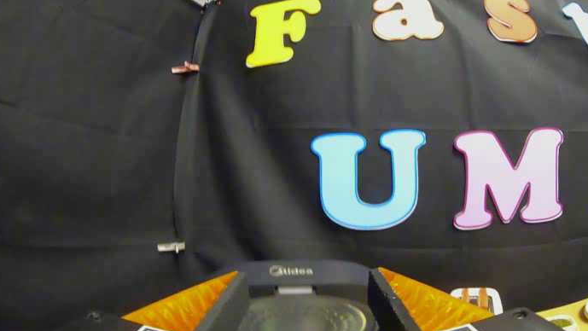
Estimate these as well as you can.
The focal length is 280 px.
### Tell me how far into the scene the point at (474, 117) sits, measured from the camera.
62.3 cm

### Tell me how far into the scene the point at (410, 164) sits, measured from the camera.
68.8 cm

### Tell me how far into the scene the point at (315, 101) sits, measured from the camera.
81.1 cm

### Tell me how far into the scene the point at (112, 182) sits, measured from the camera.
68.3 cm

